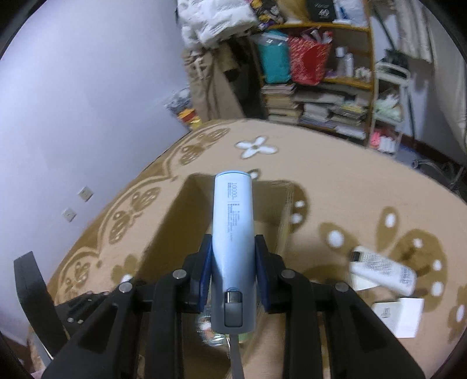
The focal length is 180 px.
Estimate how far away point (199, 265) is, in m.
0.085
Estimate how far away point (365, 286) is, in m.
0.170
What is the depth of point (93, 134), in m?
0.851
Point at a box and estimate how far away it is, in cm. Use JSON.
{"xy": [187, 220], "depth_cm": 25.5}
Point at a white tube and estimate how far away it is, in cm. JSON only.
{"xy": [234, 265], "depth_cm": 9.6}
